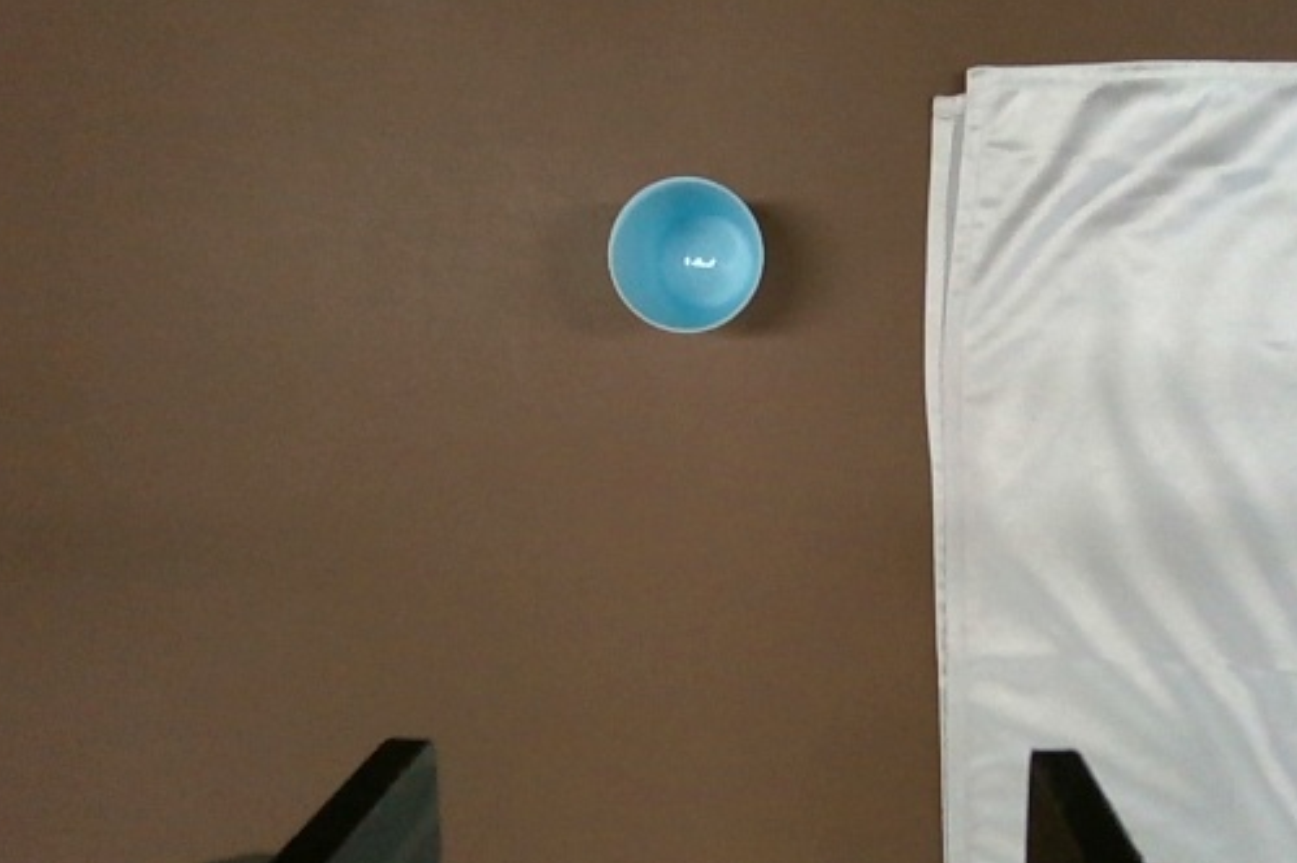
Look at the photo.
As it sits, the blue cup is 0.059 m tall.
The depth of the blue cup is 0.576 m.
